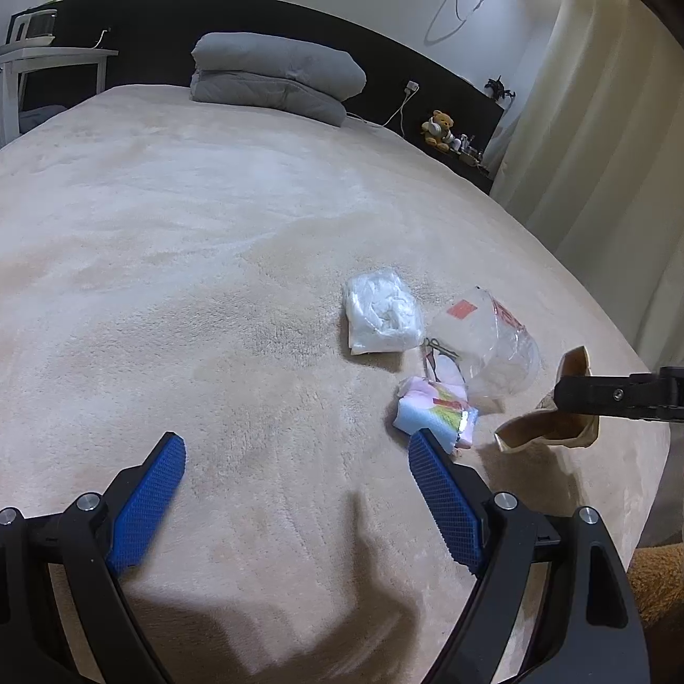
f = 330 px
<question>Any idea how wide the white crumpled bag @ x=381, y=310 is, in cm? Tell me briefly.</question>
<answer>A gripper closing on the white crumpled bag @ x=381, y=310 needs an opening of about 4.8 centimetres.</answer>
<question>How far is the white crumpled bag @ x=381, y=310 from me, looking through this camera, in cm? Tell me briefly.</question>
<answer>From where the picture was taken, the white crumpled bag @ x=381, y=310 is about 19.5 centimetres away.</answer>
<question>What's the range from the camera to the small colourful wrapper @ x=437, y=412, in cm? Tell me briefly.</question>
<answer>The camera is separated from the small colourful wrapper @ x=437, y=412 by 16.3 centimetres.</answer>
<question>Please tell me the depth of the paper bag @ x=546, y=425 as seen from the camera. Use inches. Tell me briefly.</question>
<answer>In camera coordinates, the paper bag @ x=546, y=425 has a depth of 5.4 inches.</answer>
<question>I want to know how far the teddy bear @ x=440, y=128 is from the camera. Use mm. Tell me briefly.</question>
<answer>The z-distance from the camera to the teddy bear @ x=440, y=128 is 1474 millimetres.</answer>
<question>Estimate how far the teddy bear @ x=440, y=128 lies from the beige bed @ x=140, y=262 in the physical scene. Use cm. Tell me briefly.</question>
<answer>Measured in 3D, the distance from the beige bed @ x=140, y=262 to the teddy bear @ x=440, y=128 is 203.2 centimetres.</answer>
